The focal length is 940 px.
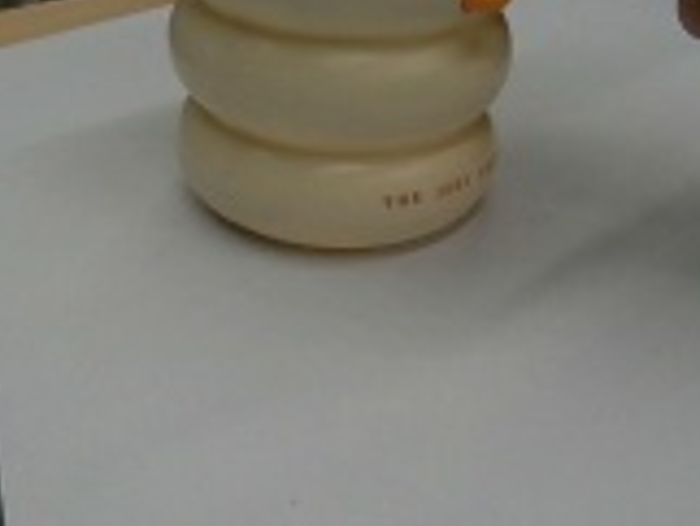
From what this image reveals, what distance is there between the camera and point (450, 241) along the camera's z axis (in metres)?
0.299

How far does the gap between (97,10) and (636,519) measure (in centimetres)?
41.5

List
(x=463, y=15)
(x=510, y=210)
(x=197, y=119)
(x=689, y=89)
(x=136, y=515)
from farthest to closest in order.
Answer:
(x=689, y=89) > (x=510, y=210) > (x=197, y=119) > (x=463, y=15) > (x=136, y=515)

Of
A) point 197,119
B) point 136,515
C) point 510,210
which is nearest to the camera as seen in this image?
point 136,515

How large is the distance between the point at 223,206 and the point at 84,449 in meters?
0.097

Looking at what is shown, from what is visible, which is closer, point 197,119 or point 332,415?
point 332,415

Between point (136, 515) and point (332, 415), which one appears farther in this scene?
point (332, 415)

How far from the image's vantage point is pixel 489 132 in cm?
29.5

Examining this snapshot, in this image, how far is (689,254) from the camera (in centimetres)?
30.1

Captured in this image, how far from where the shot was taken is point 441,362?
0.809 feet

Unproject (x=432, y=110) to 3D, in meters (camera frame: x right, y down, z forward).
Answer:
(0.023, -0.041, 0.263)

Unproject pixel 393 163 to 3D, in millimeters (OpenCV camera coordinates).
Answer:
(12, -28, 269)

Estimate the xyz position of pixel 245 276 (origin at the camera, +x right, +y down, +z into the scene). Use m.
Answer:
(-0.030, 0.004, 0.276)

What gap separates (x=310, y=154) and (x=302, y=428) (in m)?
0.081

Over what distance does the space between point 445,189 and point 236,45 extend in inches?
2.86

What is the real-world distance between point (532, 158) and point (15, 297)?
190mm

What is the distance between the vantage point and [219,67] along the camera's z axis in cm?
26.1

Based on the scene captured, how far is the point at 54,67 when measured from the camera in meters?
0.405

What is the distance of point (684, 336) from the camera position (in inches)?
10.36

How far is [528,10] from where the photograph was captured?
1.621 feet

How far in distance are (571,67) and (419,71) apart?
19.8 cm

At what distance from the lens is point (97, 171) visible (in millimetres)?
327

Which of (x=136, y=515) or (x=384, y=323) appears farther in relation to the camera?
(x=384, y=323)
